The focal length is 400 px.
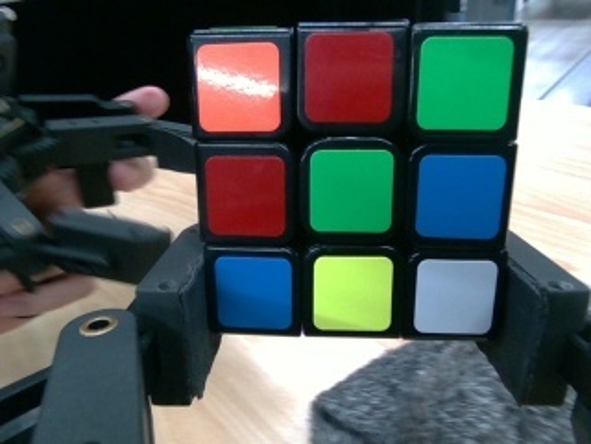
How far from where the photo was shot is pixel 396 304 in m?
0.08

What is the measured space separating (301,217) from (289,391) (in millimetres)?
179

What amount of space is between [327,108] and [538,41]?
2840mm

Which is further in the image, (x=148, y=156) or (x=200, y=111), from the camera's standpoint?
(x=148, y=156)

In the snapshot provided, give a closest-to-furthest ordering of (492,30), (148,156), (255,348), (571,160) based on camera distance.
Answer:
(492,30), (148,156), (255,348), (571,160)

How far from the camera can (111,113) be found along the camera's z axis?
0.723 feet

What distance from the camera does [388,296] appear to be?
0.08 m

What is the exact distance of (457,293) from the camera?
0.07 metres

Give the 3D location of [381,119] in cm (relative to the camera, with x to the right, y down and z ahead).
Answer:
(1.5, -1.8, 6.9)

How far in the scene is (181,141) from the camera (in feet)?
0.67

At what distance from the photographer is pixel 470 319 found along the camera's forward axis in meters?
0.08

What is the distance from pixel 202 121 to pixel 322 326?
4.6 centimetres

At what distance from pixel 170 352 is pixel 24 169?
15.9cm

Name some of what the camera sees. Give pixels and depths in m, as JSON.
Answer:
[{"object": "scrambled puzzle cube", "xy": [349, 176], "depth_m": 0.072}, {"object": "grey fuzzy cloth", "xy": [422, 396], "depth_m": 0.193}]

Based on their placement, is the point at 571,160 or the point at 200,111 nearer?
the point at 200,111

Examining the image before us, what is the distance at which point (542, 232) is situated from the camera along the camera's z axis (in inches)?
11.14

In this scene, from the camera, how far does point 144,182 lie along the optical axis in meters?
0.22

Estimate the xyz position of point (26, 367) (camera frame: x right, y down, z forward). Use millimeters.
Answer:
(-183, 99, 278)
